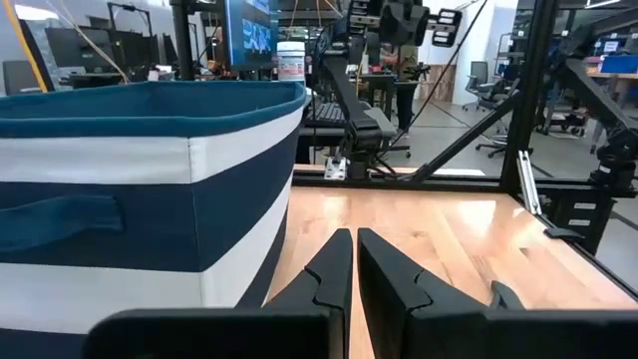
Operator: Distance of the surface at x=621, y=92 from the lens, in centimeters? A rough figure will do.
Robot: 365 cm, roughly.
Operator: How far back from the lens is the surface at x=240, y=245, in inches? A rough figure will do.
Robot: 10 in, roughly.
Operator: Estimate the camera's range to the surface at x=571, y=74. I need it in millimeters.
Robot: The camera is 724 mm from the surface at x=571, y=74.
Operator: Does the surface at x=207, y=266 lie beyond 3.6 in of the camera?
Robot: Yes
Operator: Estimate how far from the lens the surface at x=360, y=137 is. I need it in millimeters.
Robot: 767 mm from the camera.
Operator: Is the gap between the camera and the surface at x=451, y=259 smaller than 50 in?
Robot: Yes
